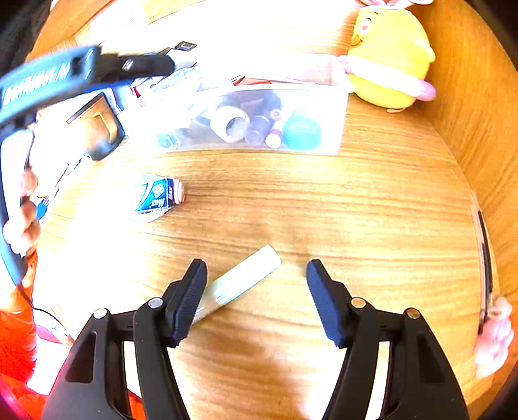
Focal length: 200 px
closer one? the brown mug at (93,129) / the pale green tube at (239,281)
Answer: the pale green tube
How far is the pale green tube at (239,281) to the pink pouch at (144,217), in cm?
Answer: about 11.5 cm
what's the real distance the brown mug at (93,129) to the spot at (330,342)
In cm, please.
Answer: about 42.6 cm
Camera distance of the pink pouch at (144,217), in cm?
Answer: about 17.1 cm
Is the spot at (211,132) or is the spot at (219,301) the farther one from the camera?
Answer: the spot at (211,132)
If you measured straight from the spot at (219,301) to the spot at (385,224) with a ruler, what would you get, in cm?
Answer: about 13.4 cm
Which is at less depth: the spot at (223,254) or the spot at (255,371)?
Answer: the spot at (255,371)
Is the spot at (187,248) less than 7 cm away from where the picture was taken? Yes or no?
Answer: no
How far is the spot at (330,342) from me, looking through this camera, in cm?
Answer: about 9.5 cm
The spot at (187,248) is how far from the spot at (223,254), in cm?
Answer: about 3.1 cm
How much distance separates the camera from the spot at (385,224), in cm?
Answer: about 13.2 cm
